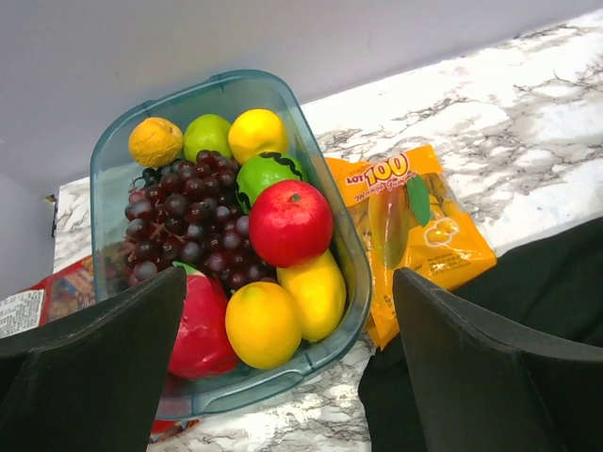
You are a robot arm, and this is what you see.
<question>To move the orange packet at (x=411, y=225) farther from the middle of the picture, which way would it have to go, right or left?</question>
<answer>right</answer>
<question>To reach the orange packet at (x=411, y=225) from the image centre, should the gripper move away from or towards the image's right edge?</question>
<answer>towards</answer>
